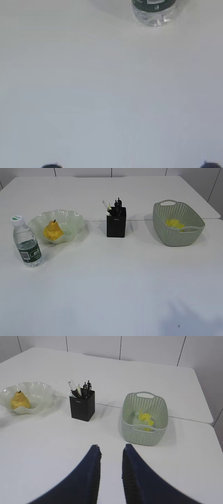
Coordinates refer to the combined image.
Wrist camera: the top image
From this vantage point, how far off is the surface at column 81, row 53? 51.0 centimetres.
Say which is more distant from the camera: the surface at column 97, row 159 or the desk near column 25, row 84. The desk near column 25, row 84.
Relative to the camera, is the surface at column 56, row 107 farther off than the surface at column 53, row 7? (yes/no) No.
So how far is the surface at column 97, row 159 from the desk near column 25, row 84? 14.4 centimetres.
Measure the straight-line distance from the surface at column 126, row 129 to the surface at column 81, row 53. 12.8 centimetres.
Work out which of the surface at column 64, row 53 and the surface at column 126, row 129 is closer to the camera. The surface at column 126, row 129.
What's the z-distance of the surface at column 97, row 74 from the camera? 48.6 centimetres.
